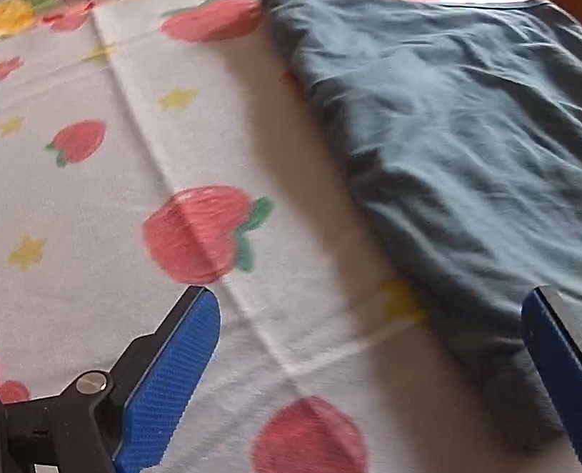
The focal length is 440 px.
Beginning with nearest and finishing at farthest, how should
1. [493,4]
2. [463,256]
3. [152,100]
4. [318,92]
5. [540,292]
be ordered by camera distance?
[540,292]
[463,256]
[318,92]
[152,100]
[493,4]

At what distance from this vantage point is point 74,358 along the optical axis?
15.1 cm

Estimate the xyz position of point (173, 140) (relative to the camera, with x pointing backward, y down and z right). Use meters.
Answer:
(-0.221, -0.048, -0.061)

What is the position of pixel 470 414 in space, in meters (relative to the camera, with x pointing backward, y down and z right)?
(-0.133, 0.062, 0.057)

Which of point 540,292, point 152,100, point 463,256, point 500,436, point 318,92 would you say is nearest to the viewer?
point 540,292

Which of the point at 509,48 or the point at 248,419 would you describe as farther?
the point at 509,48

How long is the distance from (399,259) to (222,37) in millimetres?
209

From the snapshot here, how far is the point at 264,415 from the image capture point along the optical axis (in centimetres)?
13.8

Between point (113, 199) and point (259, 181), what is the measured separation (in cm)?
7.0

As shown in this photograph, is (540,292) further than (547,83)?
No

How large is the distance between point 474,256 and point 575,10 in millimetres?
1448

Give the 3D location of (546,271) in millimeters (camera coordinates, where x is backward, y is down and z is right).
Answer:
(-154, 16, 99)

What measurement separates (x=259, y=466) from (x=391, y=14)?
28.2cm

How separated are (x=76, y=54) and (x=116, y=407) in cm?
29.6

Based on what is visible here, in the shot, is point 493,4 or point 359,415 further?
point 493,4

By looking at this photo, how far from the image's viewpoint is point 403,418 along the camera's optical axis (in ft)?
0.442

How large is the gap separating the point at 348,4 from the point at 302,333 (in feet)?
0.772

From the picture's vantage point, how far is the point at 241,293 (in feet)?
0.547

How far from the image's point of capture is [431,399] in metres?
0.138

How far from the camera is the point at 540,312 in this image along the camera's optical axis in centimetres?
9.5

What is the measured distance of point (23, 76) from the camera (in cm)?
27.4

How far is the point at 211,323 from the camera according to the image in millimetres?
115

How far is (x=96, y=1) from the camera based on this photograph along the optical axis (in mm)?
982
